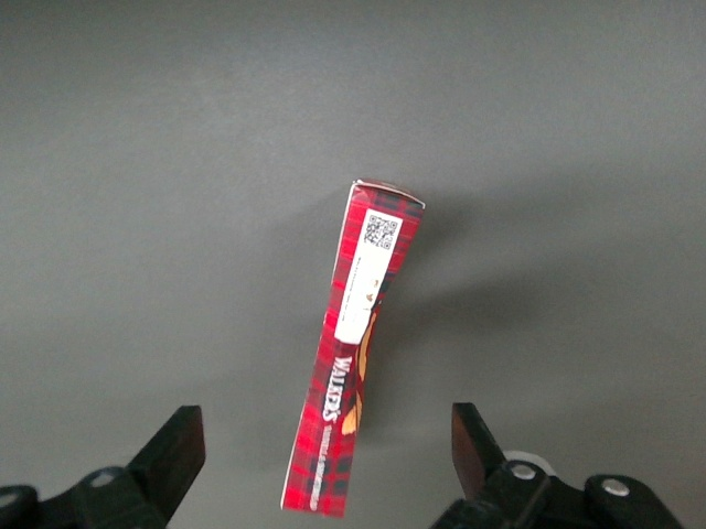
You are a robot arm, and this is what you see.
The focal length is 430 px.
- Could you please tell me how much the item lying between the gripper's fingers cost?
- I can't tell its price from the photo.
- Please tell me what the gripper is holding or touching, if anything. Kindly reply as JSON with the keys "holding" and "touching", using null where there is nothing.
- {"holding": null, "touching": null}
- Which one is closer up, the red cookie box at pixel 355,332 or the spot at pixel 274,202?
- The red cookie box at pixel 355,332 is closest.
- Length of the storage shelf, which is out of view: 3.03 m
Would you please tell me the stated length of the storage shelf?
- 3.03 m
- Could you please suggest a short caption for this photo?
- Red plaid Walkers box near gripper
